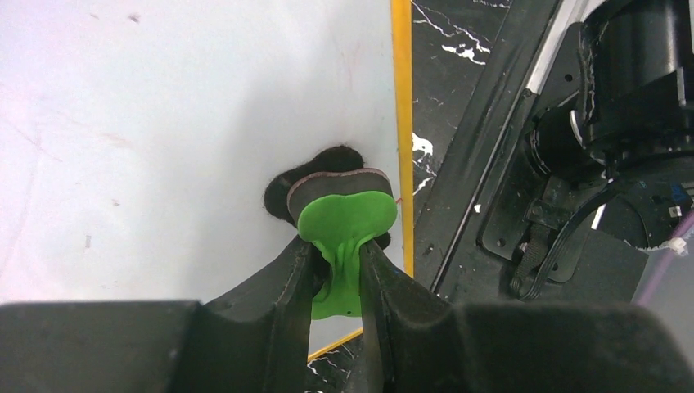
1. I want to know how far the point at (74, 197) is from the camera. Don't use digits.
ten centimetres
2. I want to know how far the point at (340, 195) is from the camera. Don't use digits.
twelve centimetres
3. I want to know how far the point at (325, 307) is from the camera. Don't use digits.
fourteen centimetres
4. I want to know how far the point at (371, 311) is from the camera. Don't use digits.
nine centimetres
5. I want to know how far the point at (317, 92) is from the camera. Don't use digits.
eleven centimetres
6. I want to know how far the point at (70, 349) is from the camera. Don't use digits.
three centimetres
